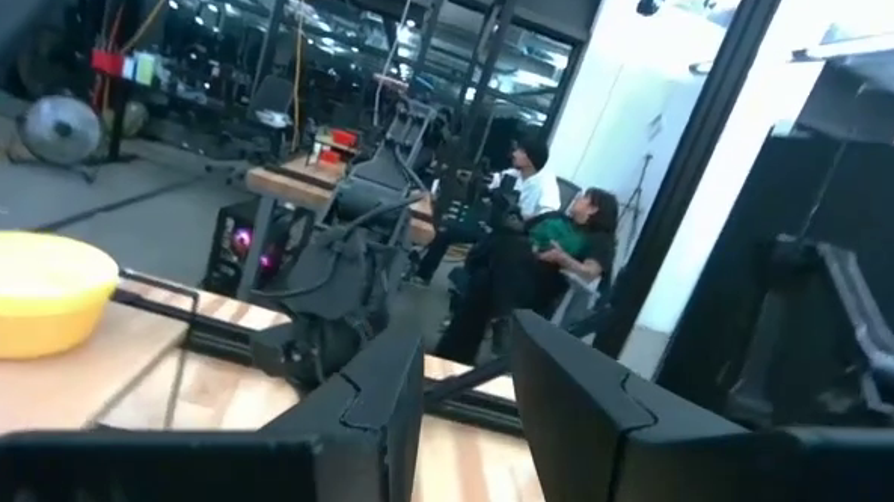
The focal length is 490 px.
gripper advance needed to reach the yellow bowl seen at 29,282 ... 0.221 m
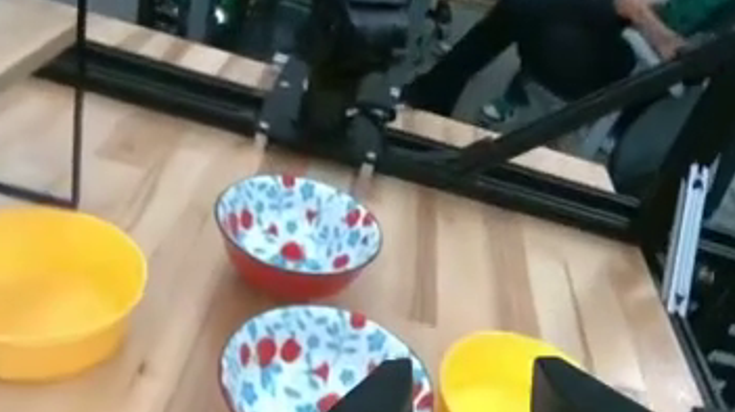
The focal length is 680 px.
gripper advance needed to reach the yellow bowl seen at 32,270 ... 0.312 m
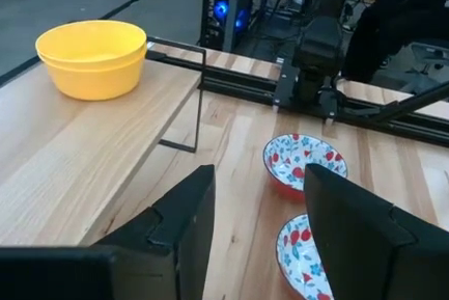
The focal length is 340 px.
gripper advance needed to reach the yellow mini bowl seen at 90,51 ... 0.309 m
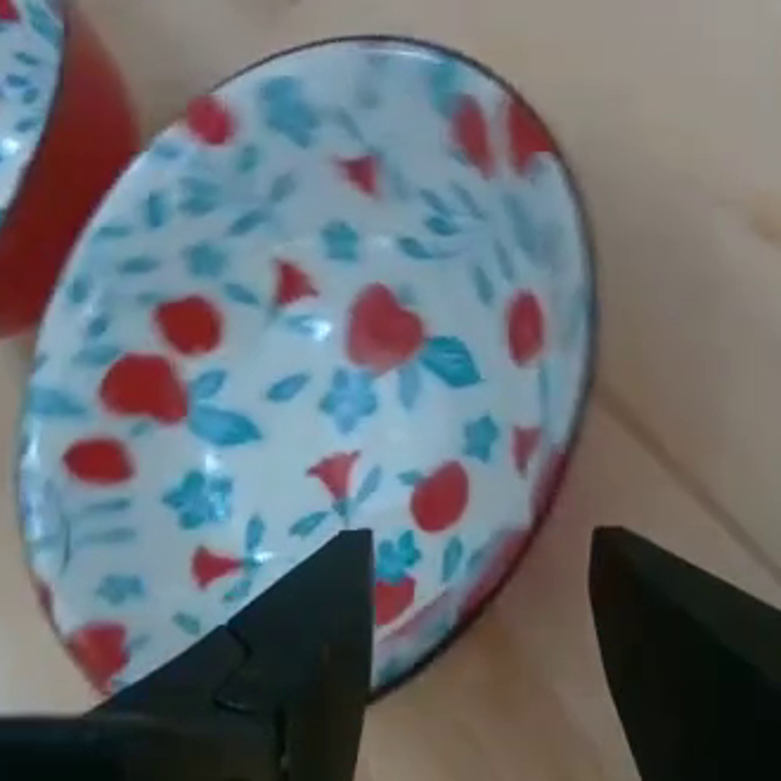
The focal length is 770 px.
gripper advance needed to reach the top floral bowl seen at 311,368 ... 0.077 m
